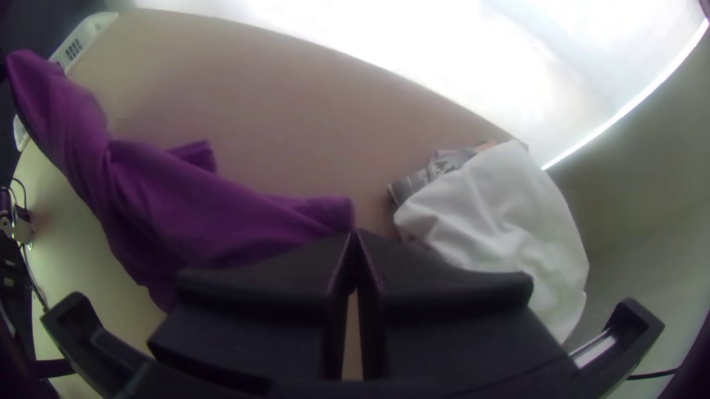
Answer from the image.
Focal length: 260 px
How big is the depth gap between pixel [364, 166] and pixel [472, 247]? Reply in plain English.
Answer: Pixel [364, 166] sits 14.4 cm further back.
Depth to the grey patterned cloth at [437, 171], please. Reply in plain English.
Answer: The depth is 32.6 cm.
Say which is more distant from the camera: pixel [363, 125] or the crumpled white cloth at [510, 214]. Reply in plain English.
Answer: It would be pixel [363, 125].
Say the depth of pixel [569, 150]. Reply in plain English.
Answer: The camera is 61.0 cm from pixel [569, 150].
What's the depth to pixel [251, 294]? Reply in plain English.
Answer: Somewhere near 3.6 cm.
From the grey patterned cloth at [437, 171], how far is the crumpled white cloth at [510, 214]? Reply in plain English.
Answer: I get 11.4 cm.
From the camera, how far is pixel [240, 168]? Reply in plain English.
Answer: Around 32.7 cm.
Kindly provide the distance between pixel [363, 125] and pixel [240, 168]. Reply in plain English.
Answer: Estimated: 19.5 cm.
